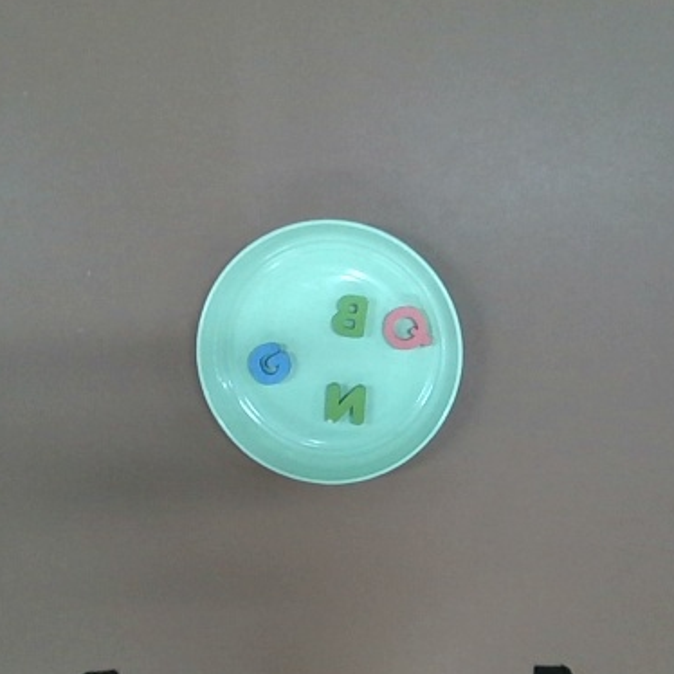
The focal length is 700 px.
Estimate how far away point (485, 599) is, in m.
0.592
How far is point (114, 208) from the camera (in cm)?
52.1
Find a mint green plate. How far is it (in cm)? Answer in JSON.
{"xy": [327, 332], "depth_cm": 53.8}
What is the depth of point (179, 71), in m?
0.496
